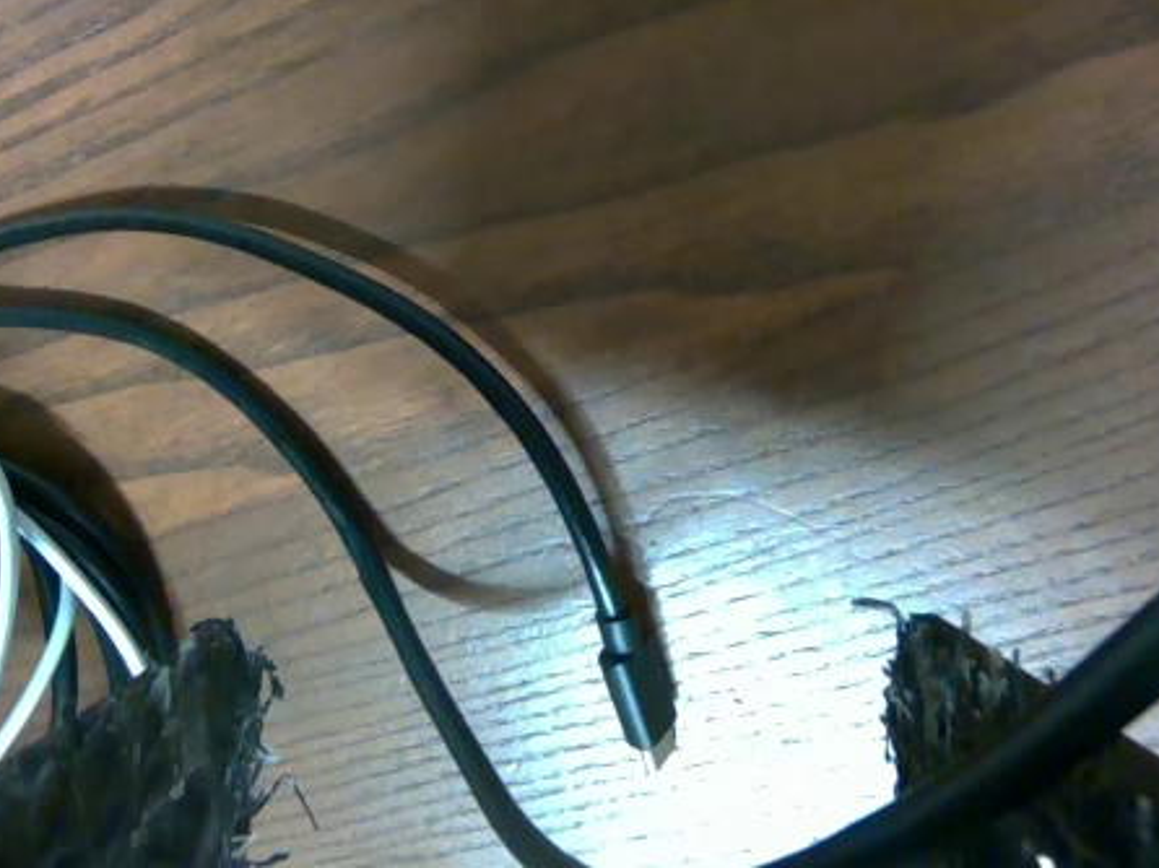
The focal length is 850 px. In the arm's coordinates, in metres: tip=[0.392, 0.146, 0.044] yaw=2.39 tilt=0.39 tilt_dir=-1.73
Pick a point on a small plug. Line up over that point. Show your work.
Small plug: pixel (630, 661)
Going straight down, the gripper lands at: (620, 574)
Gap right in the image ≈ 0.002 m
Gap up in the image ≈ -0.014 m
Image right, in the arm's axes = (cos(yaw), sin(yaw)) = (cos(2.39), sin(2.39)) = (-0.731, 0.683)
Image up, in the arm's axes = (-sin(yaw), cos(yaw)) = (-0.683, -0.731)
Move = gap right * image right + gap up * image up = 0.002 * (-0.731, 0.683) + (-0.014) * (-0.683, -0.731) = (0.008, 0.012) m
Goal = tip + move = (0.392, 0.146) + (0.008, 0.012) = (0.400, 0.158) m
Length of the move = sqrt(0.008^2 + 0.012^2) = 0.014 m
Lined up before the move (within 0.02 m)? 0.014 < 0.02, so yes
